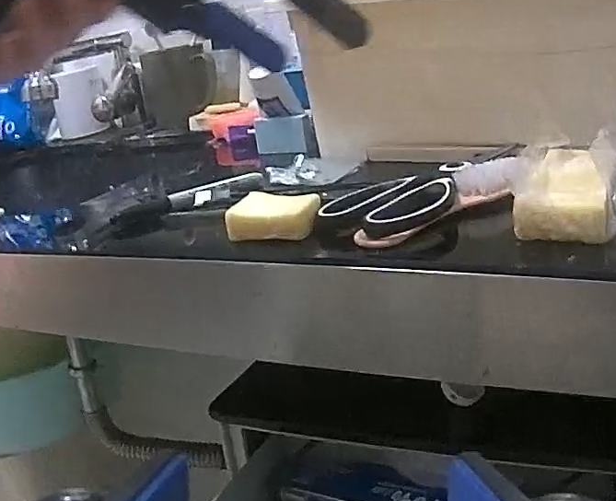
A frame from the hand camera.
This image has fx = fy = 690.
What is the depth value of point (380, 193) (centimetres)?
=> 46 cm
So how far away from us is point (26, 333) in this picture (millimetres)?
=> 892 mm
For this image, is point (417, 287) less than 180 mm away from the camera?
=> no
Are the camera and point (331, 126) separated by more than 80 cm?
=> no
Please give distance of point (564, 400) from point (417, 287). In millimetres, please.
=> 219 mm
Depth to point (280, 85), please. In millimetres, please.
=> 649 mm
